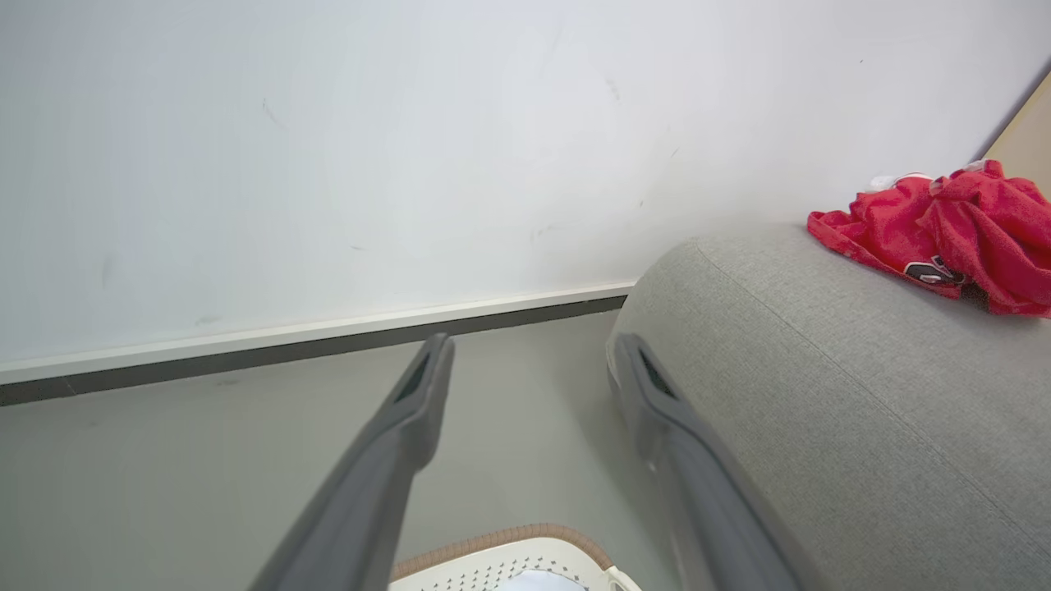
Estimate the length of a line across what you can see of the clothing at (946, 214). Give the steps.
Physical size ~ 12.2 cm
Endpoints: (922, 287), (962, 168)
Size in the image = sqrt((962 - 922)**2 + (287 - 168)**2) = 126 px
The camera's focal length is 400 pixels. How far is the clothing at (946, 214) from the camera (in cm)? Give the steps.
Distance = focal length * physical size / size in the image = 400 * 12.2 / 126 = 38.7 cm
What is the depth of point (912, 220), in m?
0.420
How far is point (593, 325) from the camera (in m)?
0.851
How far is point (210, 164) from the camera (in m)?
0.430
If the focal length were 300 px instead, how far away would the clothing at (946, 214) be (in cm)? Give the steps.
Distance = focal length * physical size / size in the image = 300 * 12.2 / 126 = 29.0 cm
